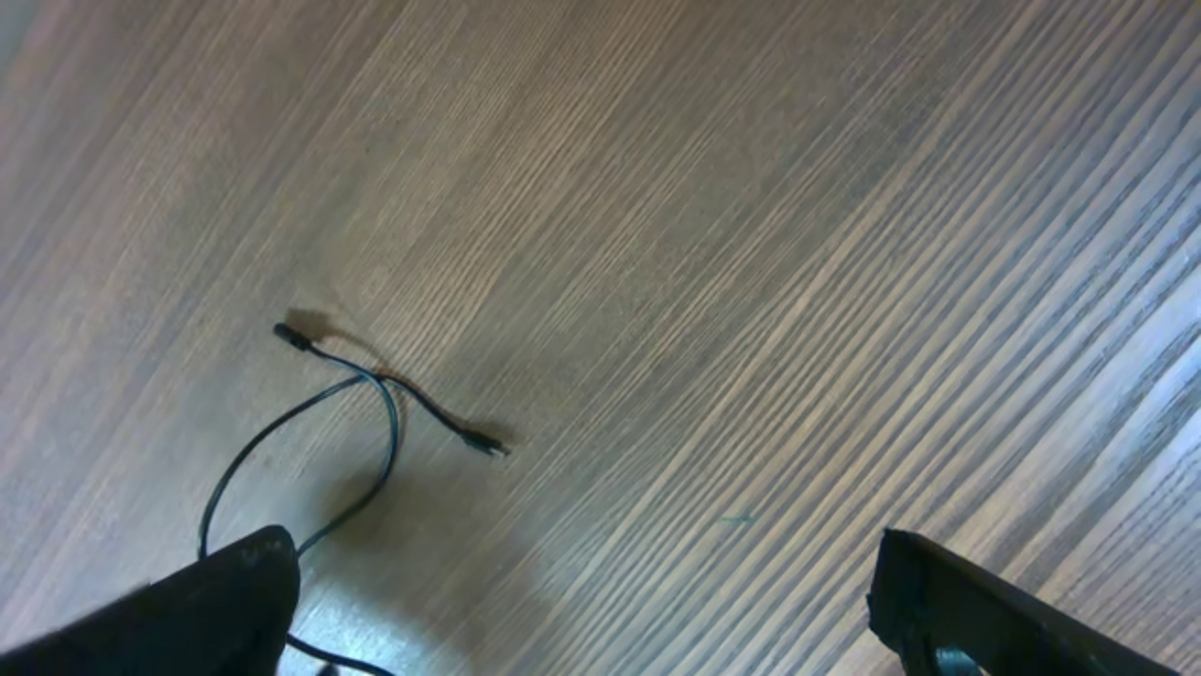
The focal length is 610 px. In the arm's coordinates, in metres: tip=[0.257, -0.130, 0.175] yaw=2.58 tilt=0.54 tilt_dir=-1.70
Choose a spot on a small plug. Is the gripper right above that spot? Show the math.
Small plug: pixel (286, 331)
Going straight down, the gripper lands at: (697, 438)
Error right in the picture ≈ -0.225 m
Error up in the picture ≈ 0.051 m
Picture right, in the arm's axes = (cos(yaw), sin(yaw)) = (cos(2.58), sin(2.58)) = (-0.846, 0.533)
Picture up, in the arm's axes = (-sin(yaw), cos(yaw)) = (-0.533, -0.846)
Move = error right * picture right + error up * picture up = -0.225 * (-0.846, 0.533) + 0.051 * (-0.533, -0.846) = (0.163, -0.163) m
Target = tip + move = (0.257, -0.130) + (0.163, -0.163) = (0.420, -0.293) m
Distance to move = sqrt(0.163^2 + (-0.163)^2) = 0.231 m
Lined up (within 0.02 m)? 0.231 >= 0.02, so no
